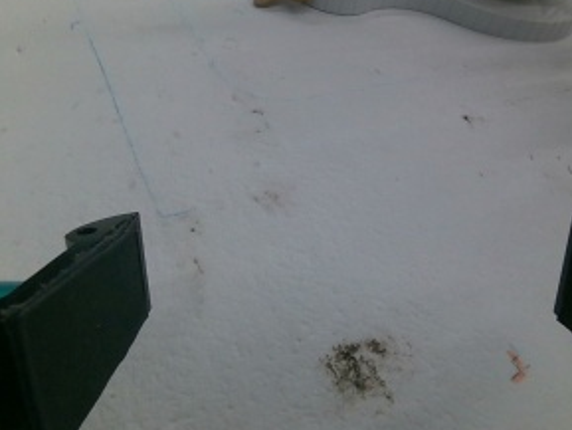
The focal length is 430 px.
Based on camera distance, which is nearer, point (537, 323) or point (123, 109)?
point (537, 323)

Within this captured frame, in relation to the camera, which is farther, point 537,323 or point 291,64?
point 291,64

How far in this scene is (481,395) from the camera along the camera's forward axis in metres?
0.136

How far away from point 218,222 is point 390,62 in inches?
6.31

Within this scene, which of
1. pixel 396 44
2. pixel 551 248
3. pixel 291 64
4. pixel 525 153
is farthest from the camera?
pixel 396 44

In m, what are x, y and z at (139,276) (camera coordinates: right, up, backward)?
(-0.029, -0.012, -0.089)

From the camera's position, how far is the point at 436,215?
0.183m

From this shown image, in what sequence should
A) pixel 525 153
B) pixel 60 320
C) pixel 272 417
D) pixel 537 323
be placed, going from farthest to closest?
pixel 525 153 → pixel 537 323 → pixel 272 417 → pixel 60 320

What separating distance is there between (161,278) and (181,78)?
11.6cm

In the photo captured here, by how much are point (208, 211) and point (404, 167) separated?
0.094 meters

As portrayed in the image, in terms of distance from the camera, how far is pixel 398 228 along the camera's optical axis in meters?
0.176

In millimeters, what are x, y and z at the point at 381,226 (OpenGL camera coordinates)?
(39, -5, -175)

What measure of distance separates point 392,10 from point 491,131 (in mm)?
132

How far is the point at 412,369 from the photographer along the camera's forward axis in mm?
139

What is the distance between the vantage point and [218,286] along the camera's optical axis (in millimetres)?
149

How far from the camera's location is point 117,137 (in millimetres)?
187

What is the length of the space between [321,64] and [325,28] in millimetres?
43

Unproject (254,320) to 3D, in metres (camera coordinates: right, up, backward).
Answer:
(-0.010, -0.035, -0.143)

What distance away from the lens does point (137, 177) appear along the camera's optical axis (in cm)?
17.5

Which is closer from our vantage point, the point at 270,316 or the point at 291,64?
the point at 270,316

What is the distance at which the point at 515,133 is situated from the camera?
0.229 m

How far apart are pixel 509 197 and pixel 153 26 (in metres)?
0.211

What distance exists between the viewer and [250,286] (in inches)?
5.94
